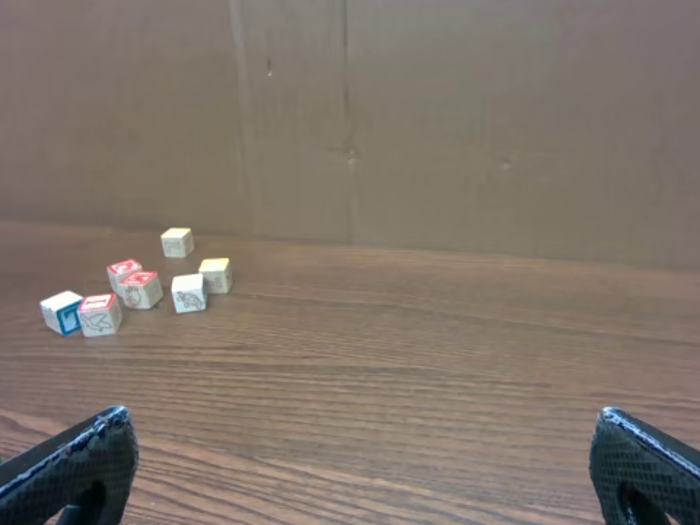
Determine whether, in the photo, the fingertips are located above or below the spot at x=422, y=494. Above.
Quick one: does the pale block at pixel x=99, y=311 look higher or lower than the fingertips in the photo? Higher.
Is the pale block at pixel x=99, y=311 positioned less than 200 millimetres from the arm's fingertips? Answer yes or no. No.
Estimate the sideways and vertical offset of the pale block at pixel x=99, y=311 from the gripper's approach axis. Left 253 millimetres, then down 162 millimetres.
